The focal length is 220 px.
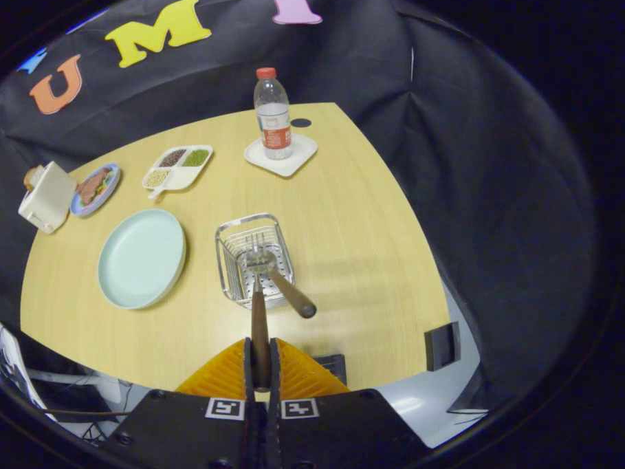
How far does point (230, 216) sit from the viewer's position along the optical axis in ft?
1.191

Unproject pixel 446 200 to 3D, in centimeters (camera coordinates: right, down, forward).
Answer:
(55.3, -15.9, 76.6)

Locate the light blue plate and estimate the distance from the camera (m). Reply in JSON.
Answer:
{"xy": [141, 258], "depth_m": 0.304}

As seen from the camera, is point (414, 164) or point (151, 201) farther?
point (414, 164)

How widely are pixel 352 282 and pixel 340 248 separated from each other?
0.062 metres

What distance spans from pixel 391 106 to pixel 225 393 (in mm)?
1038

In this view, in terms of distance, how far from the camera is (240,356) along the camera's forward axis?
10.1 centimetres

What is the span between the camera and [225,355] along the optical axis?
100 millimetres

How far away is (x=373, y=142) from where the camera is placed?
0.916 meters

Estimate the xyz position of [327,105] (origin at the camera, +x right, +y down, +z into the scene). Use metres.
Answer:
(0.073, -0.475, 0.600)

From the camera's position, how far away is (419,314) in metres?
0.273

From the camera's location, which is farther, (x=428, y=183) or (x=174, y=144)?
(x=428, y=183)

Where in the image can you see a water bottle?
(273, 115)

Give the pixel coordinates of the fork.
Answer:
(260,313)

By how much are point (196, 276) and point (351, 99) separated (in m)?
0.875

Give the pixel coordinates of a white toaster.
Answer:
(47, 196)

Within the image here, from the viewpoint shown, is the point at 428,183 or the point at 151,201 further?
the point at 428,183

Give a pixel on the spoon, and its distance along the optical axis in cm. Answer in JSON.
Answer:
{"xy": [292, 297], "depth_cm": 15.7}

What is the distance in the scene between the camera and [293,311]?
0.277 metres

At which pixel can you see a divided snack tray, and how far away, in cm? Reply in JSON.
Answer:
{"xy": [177, 168], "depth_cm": 41.4}

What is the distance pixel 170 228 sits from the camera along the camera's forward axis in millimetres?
332

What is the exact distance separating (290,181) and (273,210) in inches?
3.20

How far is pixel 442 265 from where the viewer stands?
0.878 metres
